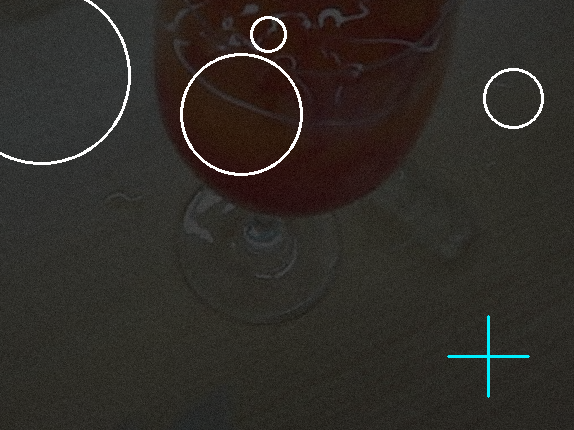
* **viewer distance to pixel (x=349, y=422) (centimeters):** 32.4
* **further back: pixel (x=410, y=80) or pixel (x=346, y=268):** pixel (x=346, y=268)
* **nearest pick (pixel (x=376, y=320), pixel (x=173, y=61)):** pixel (x=173, y=61)
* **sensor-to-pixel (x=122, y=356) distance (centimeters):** 32.3
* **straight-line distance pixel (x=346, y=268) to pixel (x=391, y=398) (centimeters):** 5.8
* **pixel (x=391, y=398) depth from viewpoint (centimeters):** 32.9
